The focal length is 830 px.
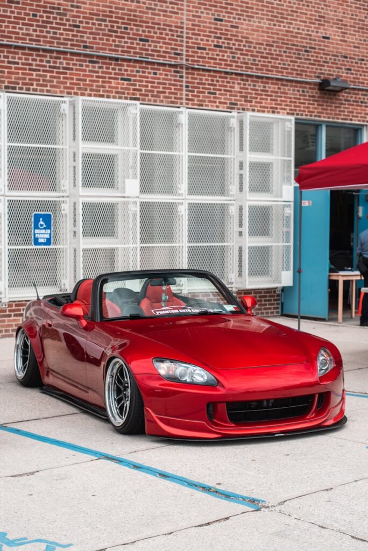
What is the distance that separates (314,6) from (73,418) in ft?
35.0

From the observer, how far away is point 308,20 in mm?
14891

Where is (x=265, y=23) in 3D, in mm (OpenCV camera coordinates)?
(1417, -4381, 14344)

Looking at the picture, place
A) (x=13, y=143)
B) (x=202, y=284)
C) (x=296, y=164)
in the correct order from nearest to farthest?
(x=202, y=284), (x=13, y=143), (x=296, y=164)

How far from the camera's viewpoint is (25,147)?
1209 centimetres

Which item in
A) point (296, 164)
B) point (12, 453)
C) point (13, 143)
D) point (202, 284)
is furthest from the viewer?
point (296, 164)

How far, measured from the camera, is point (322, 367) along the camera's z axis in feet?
20.4

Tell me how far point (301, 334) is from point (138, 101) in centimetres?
728

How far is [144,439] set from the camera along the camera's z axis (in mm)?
6039

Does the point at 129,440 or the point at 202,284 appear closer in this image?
the point at 129,440

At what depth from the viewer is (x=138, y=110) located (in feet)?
42.3

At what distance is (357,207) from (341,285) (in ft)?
8.17

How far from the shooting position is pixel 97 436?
620 cm

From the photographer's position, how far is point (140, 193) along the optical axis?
1314cm

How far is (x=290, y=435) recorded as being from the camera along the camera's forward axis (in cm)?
594

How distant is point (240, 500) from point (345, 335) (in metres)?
7.94

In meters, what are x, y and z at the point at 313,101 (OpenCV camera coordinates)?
(2.37, -3.17, 15.05)

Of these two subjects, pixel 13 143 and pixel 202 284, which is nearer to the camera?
pixel 202 284

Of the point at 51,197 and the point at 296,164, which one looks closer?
the point at 51,197

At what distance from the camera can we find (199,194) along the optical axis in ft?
45.3

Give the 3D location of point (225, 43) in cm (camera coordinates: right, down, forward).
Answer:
(70, -391, 1394)

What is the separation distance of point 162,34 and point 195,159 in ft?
6.76

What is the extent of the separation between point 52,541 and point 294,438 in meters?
2.49
